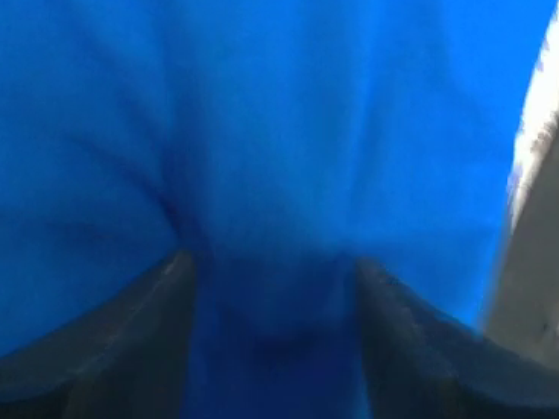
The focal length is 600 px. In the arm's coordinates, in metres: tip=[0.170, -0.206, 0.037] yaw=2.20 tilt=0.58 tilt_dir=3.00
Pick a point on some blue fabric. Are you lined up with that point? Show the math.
Blue fabric: at (101, 46)
Going straight down, the gripper lands at: (248, 238)
Offset right in the image ≈ -0.030 m
Offset up in the image ≈ 0.052 m
Image right, in the arm's axes = (cos(yaw), sin(yaw)) = (cos(2.20), sin(2.20)) = (-0.589, 0.808)
Image up, in the arm's axes = (-sin(yaw), cos(yaw)) = (-0.808, -0.589)
Move = offset right × image right + offset up × image up = -0.030 × (-0.589, 0.808) + 0.052 × (-0.808, -0.589) = (-0.024, -0.055) m
New position = tip + move = (0.170, -0.206) + (-0.024, -0.055) = (0.146, -0.261) m
Length of the move = √((-0.024)² + (-0.055)²) = 0.060 m
Lined up (within 0.02 m)? 0.060 ≥ 0.02, so no
